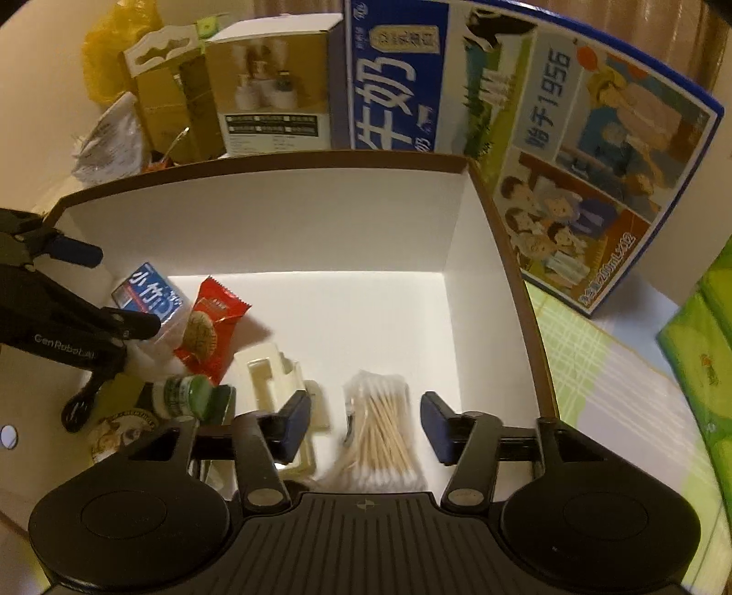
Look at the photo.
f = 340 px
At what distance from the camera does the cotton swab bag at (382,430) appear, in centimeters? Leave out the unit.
19
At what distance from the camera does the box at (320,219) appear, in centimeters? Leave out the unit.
24
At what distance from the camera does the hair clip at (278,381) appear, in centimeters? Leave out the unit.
21
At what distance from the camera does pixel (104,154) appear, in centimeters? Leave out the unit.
71
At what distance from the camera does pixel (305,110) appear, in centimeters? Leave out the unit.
29
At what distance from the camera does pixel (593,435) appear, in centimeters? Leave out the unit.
21
